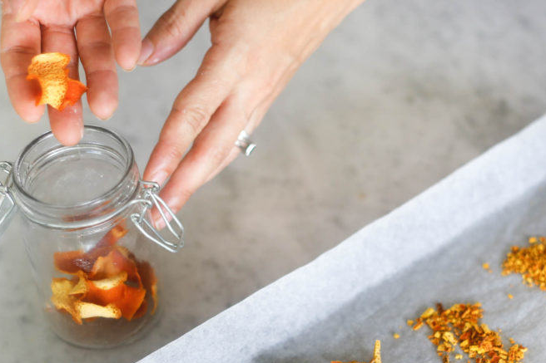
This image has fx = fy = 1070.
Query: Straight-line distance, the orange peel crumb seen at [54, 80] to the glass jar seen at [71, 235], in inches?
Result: 3.6 in.
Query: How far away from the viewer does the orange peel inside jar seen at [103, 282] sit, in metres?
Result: 0.652 m.
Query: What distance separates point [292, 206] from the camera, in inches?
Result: 31.6 in.
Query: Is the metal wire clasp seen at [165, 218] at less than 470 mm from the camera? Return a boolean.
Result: False
